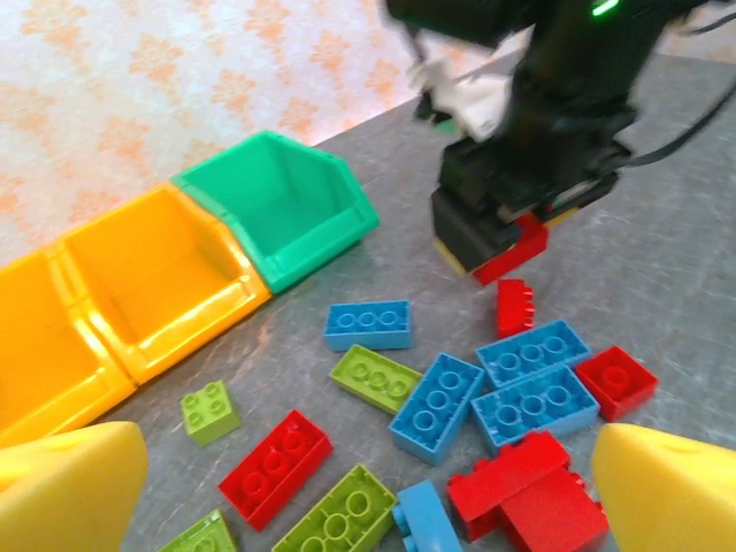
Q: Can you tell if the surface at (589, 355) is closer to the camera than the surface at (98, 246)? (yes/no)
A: yes
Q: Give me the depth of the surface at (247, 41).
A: 546 millimeters
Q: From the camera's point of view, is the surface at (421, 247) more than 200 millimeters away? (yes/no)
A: yes
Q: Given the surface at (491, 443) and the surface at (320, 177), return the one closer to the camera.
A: the surface at (491, 443)
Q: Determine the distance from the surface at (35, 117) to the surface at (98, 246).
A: 170 millimeters
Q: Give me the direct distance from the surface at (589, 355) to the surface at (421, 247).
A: 183 millimeters
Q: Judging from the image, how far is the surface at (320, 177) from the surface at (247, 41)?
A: 233 millimeters
